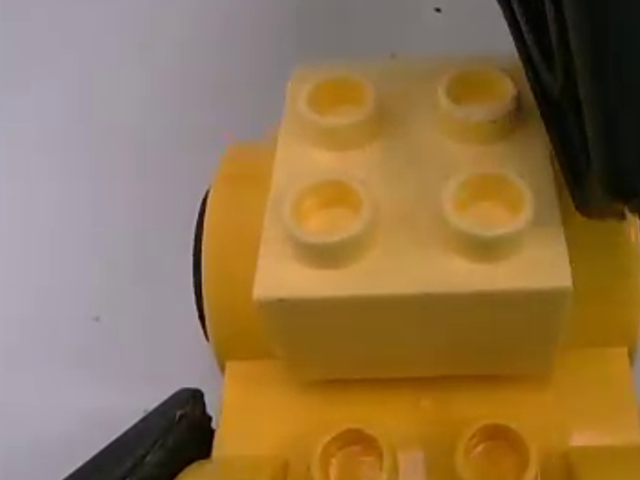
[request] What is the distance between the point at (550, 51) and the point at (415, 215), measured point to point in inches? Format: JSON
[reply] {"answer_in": 0.9}
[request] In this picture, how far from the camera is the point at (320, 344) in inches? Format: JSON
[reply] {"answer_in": 3.2}
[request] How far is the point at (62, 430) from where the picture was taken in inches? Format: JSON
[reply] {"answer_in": 4.5}
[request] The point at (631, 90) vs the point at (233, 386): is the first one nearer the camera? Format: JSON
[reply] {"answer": true}
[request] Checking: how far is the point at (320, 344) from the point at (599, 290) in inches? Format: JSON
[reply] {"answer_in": 1.4}
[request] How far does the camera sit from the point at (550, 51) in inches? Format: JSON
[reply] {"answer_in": 2.8}
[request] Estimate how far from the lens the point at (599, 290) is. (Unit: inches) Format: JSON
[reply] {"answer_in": 3.3}
